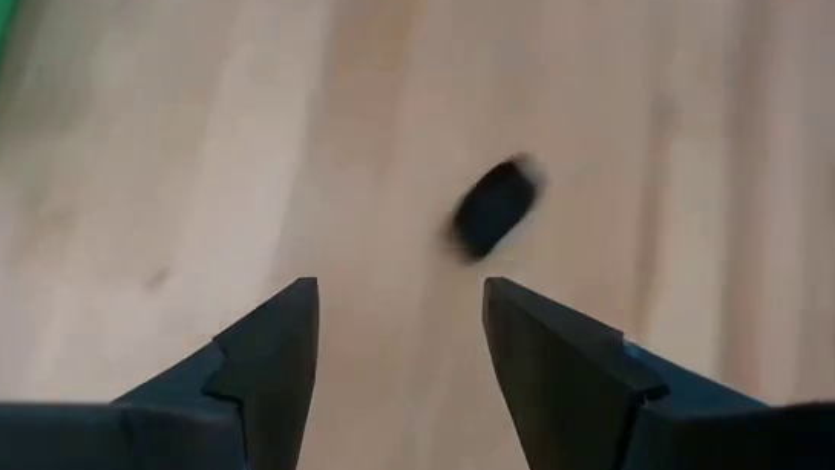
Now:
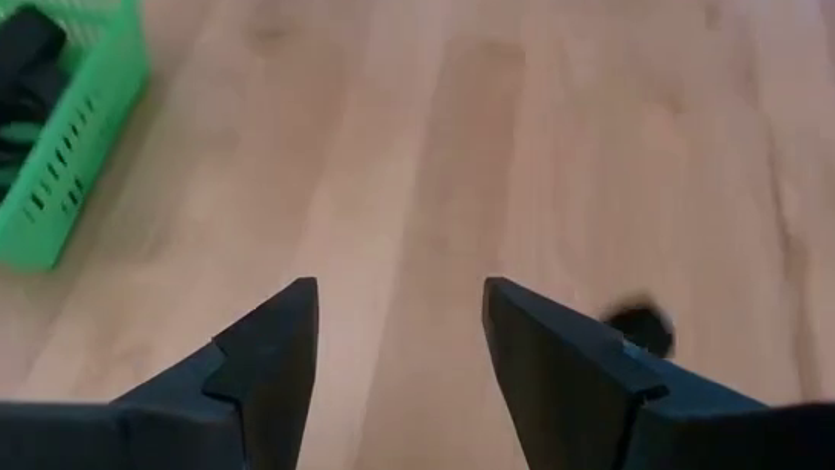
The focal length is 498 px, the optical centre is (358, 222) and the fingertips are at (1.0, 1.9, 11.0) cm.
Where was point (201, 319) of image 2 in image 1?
[120, 187]
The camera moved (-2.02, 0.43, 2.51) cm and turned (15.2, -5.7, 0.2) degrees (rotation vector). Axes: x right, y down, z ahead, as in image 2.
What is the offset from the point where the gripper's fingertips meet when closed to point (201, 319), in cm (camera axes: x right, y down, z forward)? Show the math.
Same point in image 1: (120, 187)
Lens distortion: small
Without the rotation = (120, 187) rotated by (-15.2, 5.7, -0.2) degrees = (175, 320)
Disparity in x = 175 − 201 = -26 px
Pixels from centre = 175 − 358 = -183 px
Depth = (focal length × move right − pixels from centre × move ahead) / disparity = (498 × (-2.02) − (-183) × 2.51) / (-26) = (-1005.96 − (-459.33)) / (-26) = -546.63 / (-26) = 21.0 cm
Right of the camera = (x − centre x) × depth / focal length = (201 − 358) × 21.0 / 498 = -6.6 cm
Down from the camera = (y − centre y) × depth / focal length = (319 − 222) × 21.0 / 498 = 4.1 cm
Offset = (right, down, depth) − fingertips = (-6.6, 4.1, 21.0) − (1.0, 1.9, 11.0) = (-7.6, 2.2, 10.0) cm
Is that point where the fingertips would close? no
